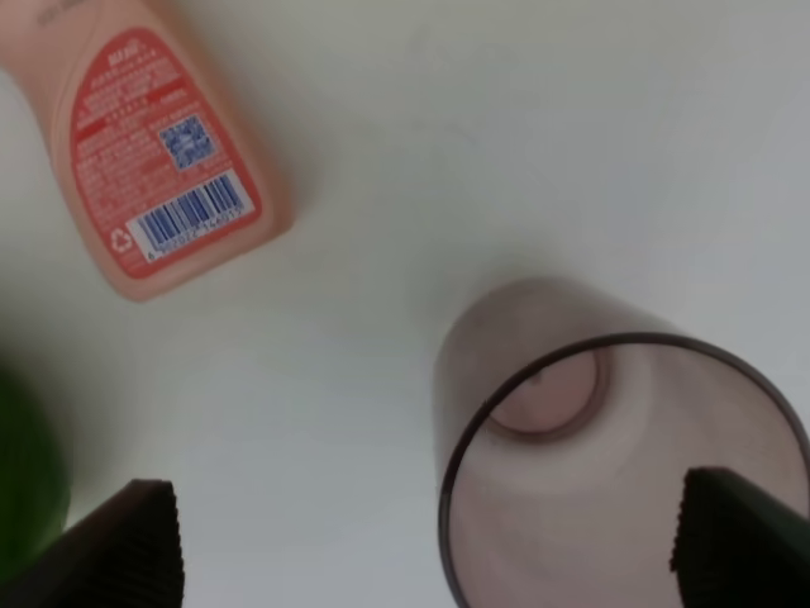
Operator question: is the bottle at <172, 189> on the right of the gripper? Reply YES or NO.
NO.

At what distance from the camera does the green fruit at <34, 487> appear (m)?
0.197 metres.

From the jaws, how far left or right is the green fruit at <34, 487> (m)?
Left 0.099 metres.

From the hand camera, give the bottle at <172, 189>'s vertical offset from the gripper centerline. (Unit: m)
Up 0.029 metres.

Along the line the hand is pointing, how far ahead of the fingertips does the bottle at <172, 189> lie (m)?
0.083 metres.

